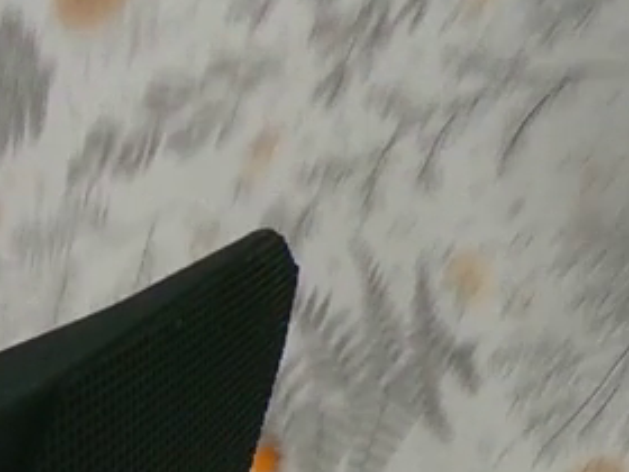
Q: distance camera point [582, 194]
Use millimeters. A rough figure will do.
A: From the viewpoint of this photo, point [582, 194] is 305 millimetres away.
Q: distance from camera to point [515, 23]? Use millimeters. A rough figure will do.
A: Point [515, 23] sits 324 millimetres from the camera.
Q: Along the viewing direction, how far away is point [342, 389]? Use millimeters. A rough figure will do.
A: Looking through the camera, point [342, 389] is about 346 millimetres away.
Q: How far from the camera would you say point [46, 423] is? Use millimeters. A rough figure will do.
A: In this image, the depth of point [46, 423] is roughly 92 millimetres.
